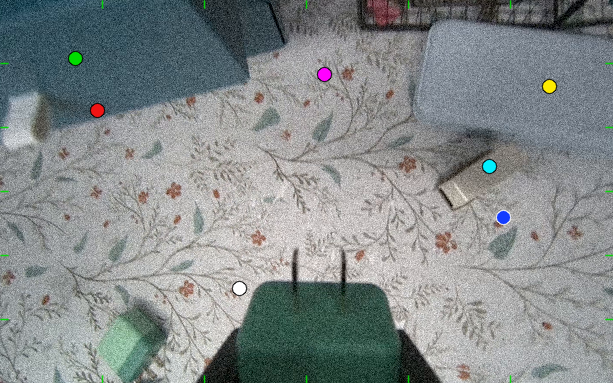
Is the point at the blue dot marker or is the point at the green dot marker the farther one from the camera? point at the blue dot marker
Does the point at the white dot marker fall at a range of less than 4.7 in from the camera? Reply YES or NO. NO.
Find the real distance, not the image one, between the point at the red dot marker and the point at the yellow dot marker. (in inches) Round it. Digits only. 13
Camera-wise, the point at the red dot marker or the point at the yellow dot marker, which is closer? point at the red dot marker
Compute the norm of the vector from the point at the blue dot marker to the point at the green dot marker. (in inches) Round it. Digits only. 12
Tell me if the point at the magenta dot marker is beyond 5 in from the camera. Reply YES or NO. YES.
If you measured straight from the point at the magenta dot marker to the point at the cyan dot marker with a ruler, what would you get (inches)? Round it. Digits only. 7
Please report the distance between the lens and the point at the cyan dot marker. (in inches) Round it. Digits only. 9
